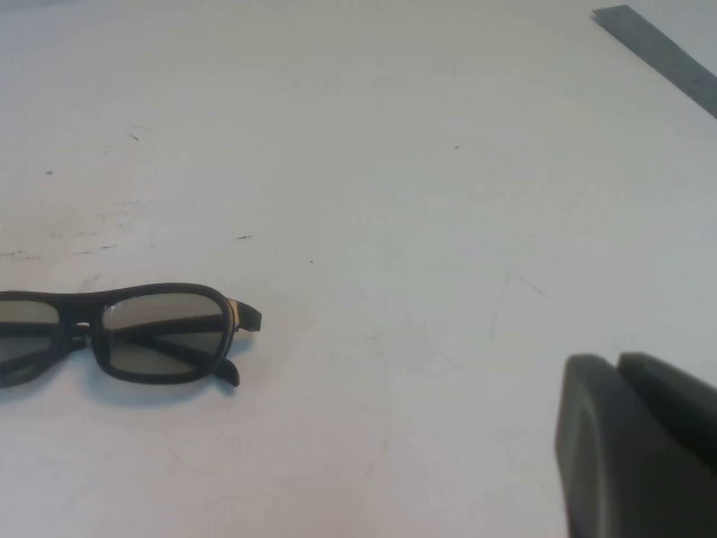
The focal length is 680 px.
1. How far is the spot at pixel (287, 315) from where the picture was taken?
345 millimeters
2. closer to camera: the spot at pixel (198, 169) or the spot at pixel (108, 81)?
the spot at pixel (198, 169)
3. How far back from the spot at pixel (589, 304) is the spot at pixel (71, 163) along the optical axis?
84 millimeters
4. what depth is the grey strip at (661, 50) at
512 millimeters
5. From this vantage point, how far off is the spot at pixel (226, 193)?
407 millimeters
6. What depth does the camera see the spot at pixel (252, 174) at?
418 millimeters
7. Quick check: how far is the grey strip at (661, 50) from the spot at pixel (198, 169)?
353 millimeters
